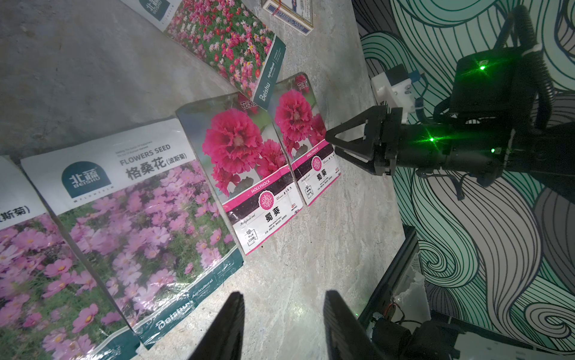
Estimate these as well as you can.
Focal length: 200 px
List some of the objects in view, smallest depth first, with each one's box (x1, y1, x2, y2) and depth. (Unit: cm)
1. pink flower seed packet: [22, 118, 243, 348]; 18.4 cm
2. pink flower seed packet: [121, 0, 285, 109]; 24.7 cm
3. pink flower seed packet: [176, 93, 302, 254]; 24.8 cm
4. pink flower seed packet: [268, 73, 341, 206]; 31.7 cm

